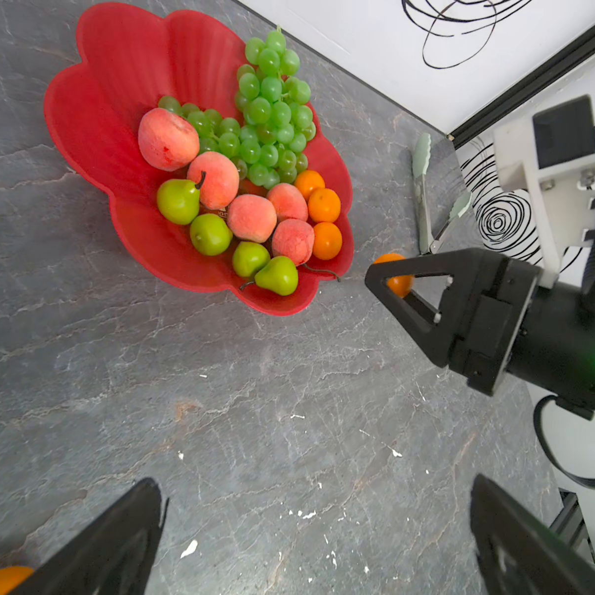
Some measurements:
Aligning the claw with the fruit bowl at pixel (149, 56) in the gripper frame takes 13.2cm left and 13.1cm up.
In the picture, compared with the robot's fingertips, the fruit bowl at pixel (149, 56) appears higher.
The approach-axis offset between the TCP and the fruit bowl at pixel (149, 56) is 25.6cm.
